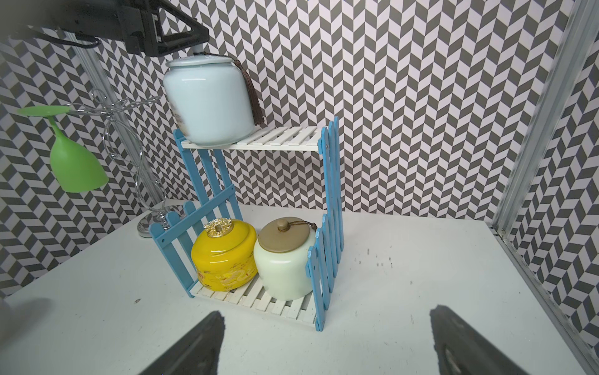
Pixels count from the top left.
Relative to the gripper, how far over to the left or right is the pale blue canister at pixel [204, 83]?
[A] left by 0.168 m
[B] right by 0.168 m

A

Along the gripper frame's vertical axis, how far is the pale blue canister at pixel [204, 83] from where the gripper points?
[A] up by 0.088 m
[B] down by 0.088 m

A

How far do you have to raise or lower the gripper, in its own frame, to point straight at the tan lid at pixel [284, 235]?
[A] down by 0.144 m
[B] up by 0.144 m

A

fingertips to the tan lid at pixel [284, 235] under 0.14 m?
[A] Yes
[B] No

B

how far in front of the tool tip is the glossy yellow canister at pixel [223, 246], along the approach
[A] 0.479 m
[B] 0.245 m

B

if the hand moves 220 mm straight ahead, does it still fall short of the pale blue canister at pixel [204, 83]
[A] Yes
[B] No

A

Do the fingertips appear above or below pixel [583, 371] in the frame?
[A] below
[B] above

B

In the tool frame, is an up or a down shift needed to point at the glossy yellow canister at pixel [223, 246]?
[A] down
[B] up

A

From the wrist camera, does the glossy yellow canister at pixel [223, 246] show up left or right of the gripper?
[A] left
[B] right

A

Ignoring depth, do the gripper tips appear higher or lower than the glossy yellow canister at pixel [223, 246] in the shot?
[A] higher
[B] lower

B

